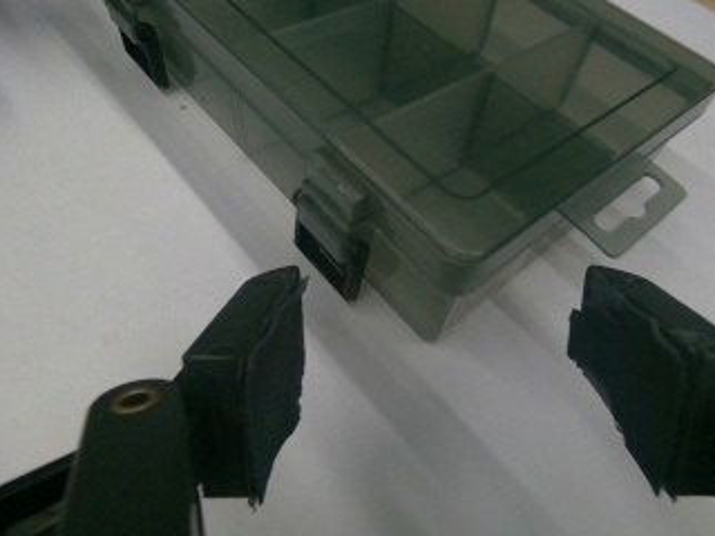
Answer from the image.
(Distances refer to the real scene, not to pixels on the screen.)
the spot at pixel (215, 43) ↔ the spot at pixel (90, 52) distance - 0.094 meters
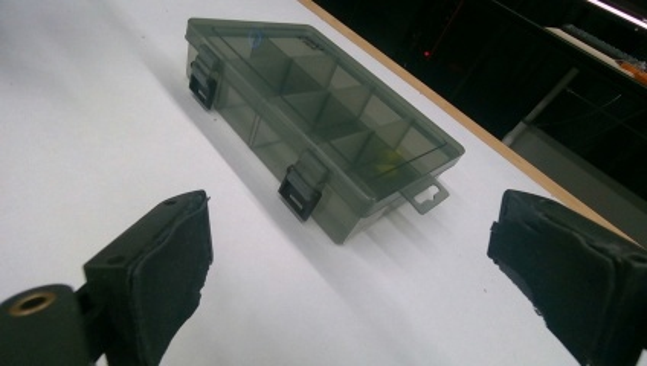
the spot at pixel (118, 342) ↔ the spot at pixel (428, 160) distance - 0.208 meters
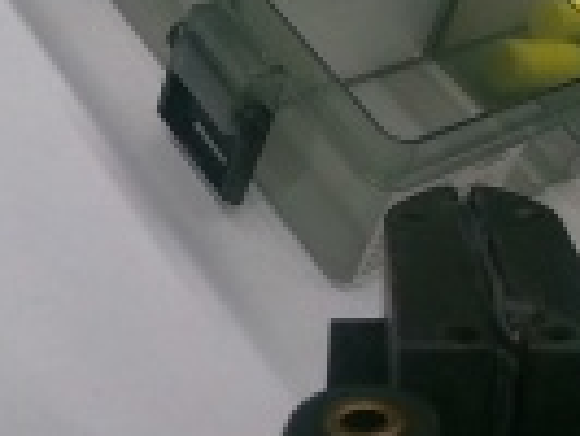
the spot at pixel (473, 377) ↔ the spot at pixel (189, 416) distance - 0.090 meters
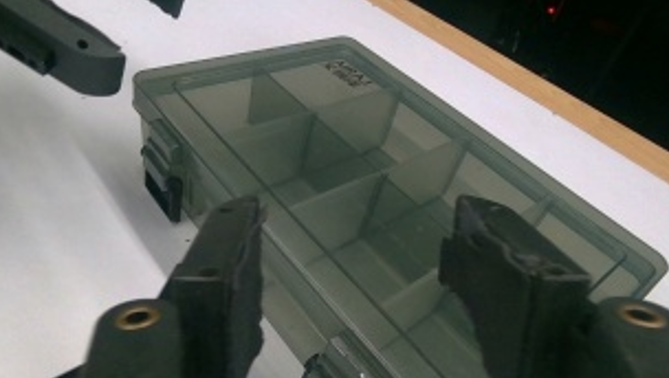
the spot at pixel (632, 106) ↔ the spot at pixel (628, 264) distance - 1.909 meters
